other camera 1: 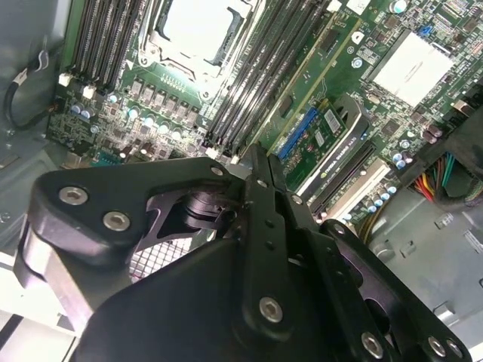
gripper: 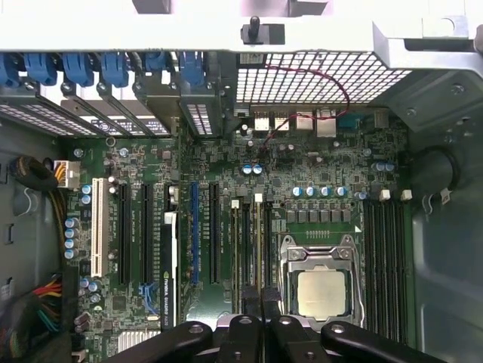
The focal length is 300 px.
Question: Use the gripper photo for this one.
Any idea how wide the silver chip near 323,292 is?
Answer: Approximately 1.7 inches

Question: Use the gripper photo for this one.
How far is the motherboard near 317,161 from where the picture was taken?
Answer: Approximately 11.0 inches

